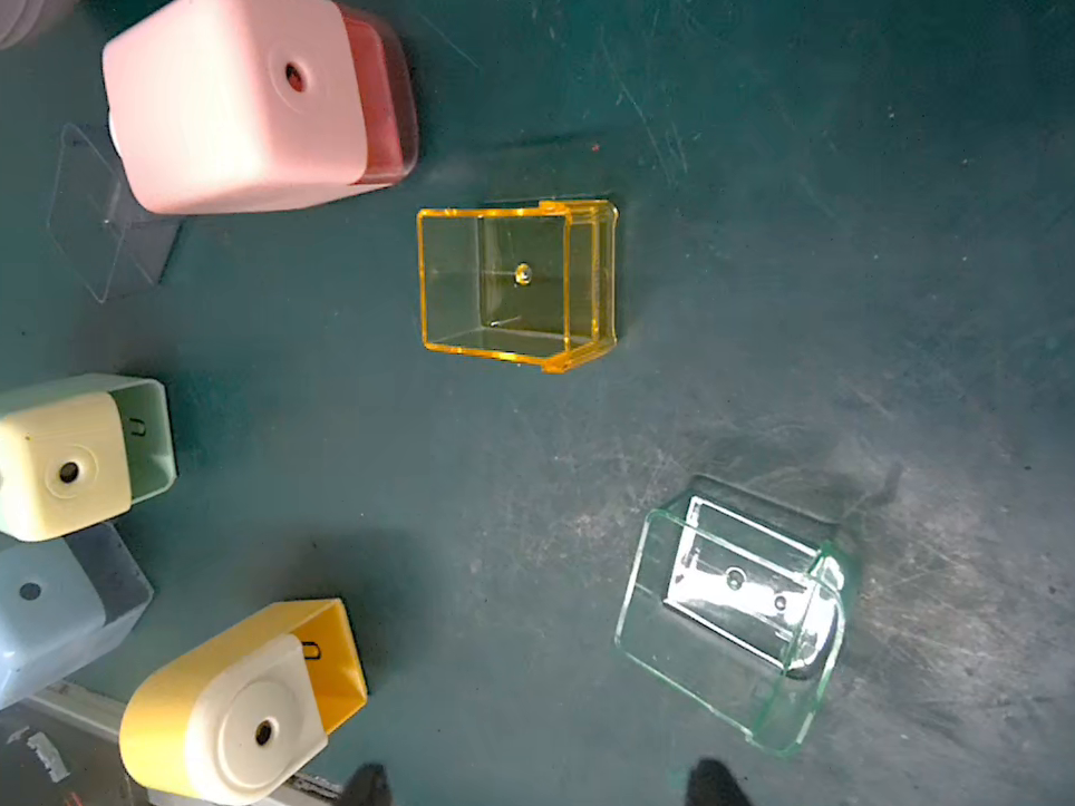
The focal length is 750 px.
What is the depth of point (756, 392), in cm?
23.1
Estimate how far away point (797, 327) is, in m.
0.22
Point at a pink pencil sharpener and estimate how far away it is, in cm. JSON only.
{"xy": [260, 87], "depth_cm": 21.6}
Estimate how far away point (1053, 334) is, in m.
0.19
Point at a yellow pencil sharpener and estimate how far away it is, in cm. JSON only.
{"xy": [513, 264], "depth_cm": 26.6}
